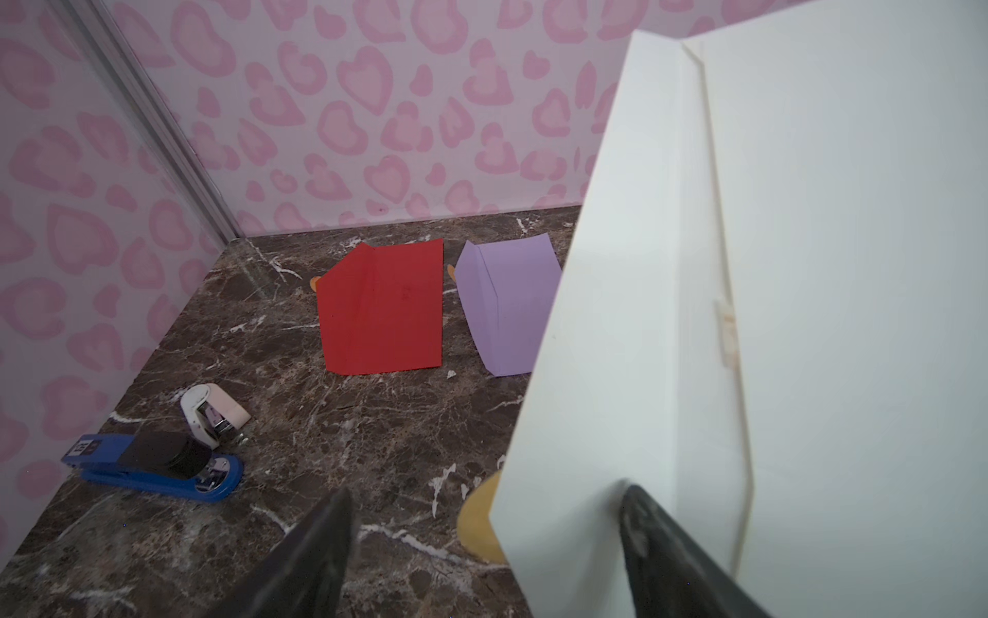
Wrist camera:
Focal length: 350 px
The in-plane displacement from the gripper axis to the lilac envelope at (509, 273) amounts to 3.6 cm to the right and 8.4 cm down.
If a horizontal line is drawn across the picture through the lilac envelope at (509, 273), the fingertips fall below it.
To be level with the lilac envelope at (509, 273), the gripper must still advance 37.4 cm.
